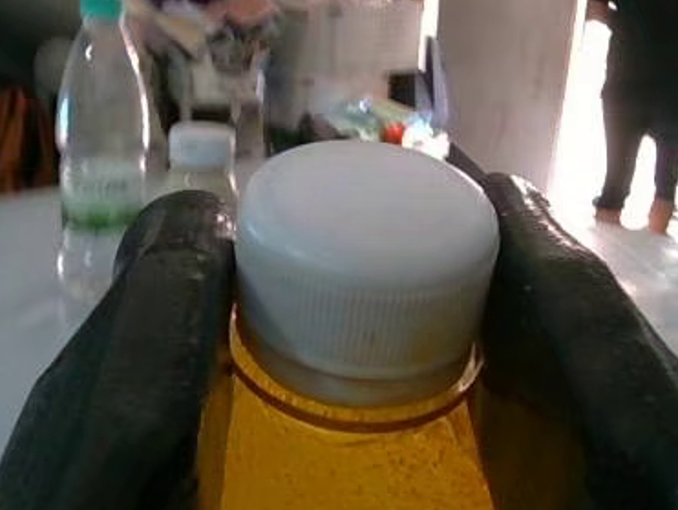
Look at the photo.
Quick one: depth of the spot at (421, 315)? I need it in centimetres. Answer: 7.2 cm
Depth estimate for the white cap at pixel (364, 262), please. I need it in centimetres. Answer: 7.0 cm
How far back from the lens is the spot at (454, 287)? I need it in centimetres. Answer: 7.2 cm
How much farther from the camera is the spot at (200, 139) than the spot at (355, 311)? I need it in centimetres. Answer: 33.4 cm
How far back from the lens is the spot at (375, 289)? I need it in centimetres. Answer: 7.0 cm
